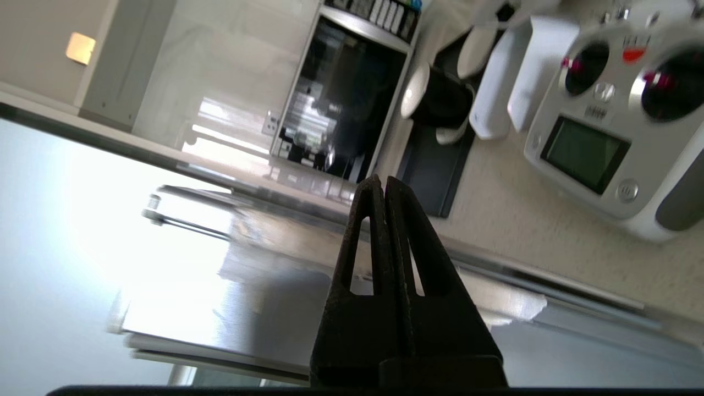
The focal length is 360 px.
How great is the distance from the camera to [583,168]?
0.287 m

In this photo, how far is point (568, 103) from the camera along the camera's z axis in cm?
31.9

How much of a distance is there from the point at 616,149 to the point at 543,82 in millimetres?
158

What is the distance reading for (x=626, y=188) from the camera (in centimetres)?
24.8

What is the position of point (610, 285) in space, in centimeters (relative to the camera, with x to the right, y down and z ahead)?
(21.1, 7.2, 28.8)

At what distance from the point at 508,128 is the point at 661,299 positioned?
0.268 metres

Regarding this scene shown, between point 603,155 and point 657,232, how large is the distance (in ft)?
0.216

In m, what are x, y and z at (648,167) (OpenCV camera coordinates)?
(0.199, -0.020, 0.238)

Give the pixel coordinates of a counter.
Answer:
[511, 204]

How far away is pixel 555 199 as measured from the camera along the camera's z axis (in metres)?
0.361

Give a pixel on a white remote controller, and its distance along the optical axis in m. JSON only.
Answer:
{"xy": [605, 138], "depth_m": 0.274}

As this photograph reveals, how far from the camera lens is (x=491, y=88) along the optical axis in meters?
0.465

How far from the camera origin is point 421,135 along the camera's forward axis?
2.401ft

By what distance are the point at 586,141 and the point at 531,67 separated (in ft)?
0.466

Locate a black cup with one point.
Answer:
[437,99]

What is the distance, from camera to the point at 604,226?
1.000ft

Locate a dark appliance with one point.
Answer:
(346, 104)

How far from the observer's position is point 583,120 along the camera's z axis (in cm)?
29.9
